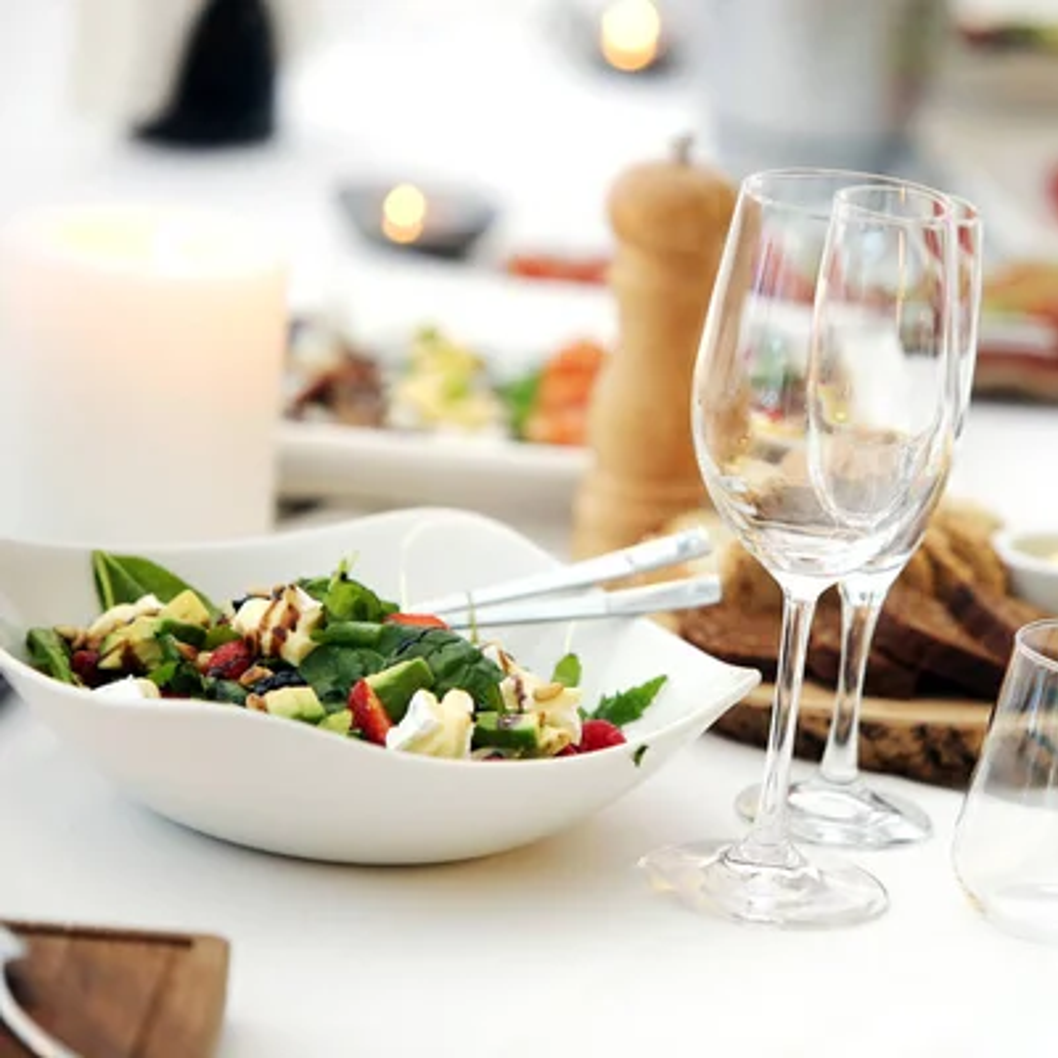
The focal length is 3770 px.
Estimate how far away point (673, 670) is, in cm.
118.2
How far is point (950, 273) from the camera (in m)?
1.10
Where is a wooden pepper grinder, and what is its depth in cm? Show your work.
Location: (654, 353)
Edges: (622, 543), (686, 141)
Size in pixels = sqrt((686 - 622)^2 + (543 - 141)^2) = 407 px
True size ≈ 15.0 cm
Distance from the camera = focal length * true size / size in pixels = 3770 * 15.0 / 407 = 138.9 cm
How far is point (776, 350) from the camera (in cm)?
109.8
